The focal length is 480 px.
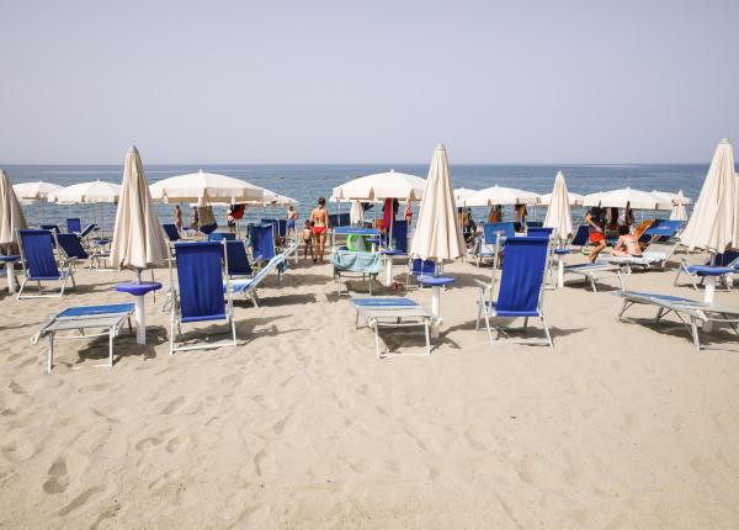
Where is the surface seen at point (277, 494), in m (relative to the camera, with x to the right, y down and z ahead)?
(-0.53, 1.34, 2.78)

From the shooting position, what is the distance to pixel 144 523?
255 centimetres

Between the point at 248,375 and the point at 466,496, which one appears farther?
the point at 248,375

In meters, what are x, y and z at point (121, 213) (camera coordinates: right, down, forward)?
(-2.77, -0.57, 5.33)

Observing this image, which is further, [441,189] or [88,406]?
[441,189]

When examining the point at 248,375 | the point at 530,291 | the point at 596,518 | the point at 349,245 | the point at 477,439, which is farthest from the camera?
the point at 349,245

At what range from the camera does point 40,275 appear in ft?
25.9

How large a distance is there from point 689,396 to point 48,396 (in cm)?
549

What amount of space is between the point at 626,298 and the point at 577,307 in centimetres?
120

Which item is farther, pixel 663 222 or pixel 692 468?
pixel 663 222

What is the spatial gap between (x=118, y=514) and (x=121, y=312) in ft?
10.8

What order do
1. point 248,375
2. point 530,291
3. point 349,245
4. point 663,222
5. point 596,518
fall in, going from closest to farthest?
point 596,518 → point 248,375 → point 530,291 → point 349,245 → point 663,222

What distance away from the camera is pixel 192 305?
5172 mm

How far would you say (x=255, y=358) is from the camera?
502 cm

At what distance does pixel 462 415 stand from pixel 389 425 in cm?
60

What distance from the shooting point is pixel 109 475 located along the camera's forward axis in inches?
116

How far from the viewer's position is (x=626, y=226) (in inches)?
578

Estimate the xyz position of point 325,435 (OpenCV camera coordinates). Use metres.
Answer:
(-0.32, 1.23, 3.44)

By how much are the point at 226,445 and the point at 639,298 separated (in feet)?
16.8

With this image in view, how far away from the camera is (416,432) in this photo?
3510 millimetres

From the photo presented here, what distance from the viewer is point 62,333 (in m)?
5.89

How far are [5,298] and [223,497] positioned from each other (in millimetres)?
7149

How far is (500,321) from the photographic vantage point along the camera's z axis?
259 inches
